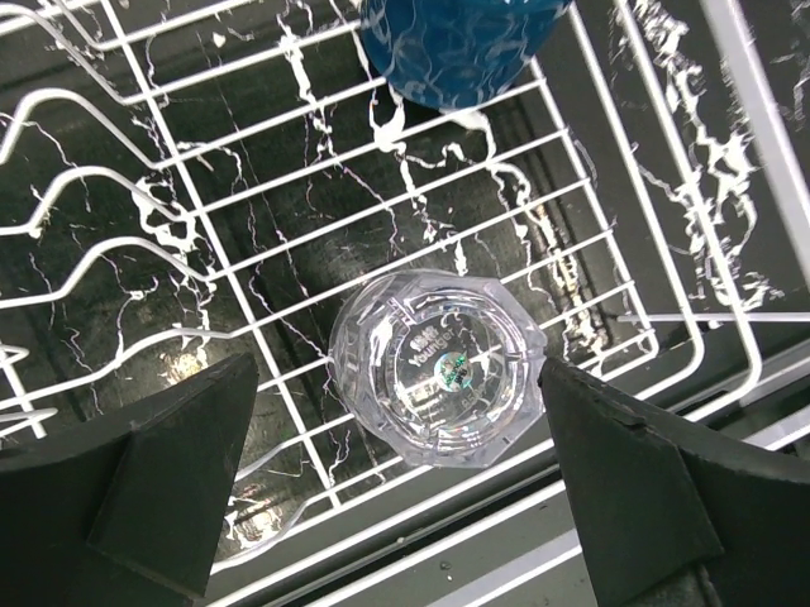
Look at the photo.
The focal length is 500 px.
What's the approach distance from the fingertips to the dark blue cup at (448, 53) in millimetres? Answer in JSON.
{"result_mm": 131}

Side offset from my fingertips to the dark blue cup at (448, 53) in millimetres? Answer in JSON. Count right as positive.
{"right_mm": 18}

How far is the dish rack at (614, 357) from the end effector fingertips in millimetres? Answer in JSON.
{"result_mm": 189}

